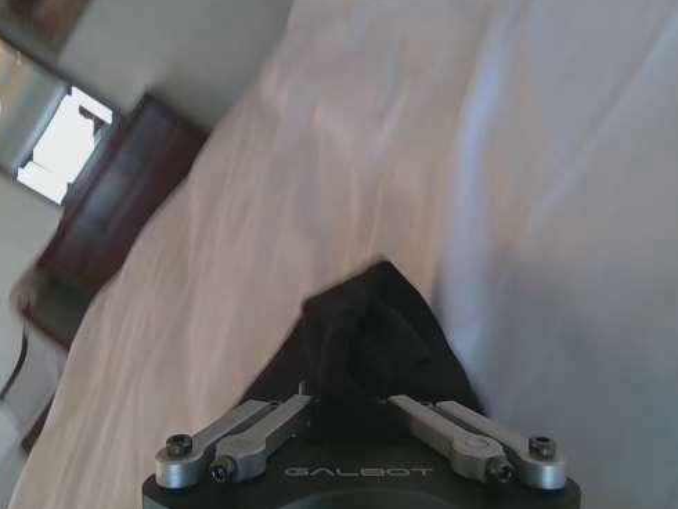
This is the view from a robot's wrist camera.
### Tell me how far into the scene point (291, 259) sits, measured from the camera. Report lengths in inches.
20.4

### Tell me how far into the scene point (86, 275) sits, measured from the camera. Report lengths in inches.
117.9

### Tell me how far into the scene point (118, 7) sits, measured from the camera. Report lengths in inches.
120.3

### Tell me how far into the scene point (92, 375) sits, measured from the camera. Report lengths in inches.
43.7

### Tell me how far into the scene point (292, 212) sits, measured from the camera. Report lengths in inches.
22.8

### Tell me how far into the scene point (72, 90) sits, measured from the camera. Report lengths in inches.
121.9

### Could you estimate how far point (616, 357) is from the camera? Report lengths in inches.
7.9

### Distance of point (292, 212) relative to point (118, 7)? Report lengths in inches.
121.2

